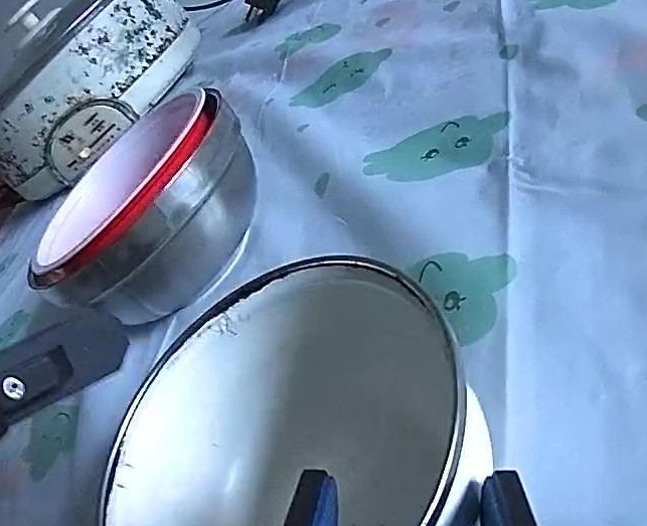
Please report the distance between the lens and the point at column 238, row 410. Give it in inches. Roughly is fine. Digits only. 7
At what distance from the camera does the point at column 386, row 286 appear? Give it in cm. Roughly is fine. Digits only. 15
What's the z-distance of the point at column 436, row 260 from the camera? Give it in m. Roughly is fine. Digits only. 0.21
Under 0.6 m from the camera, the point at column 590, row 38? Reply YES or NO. YES
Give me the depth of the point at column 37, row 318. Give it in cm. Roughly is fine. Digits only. 42
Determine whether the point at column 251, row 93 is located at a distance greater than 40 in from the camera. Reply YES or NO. NO
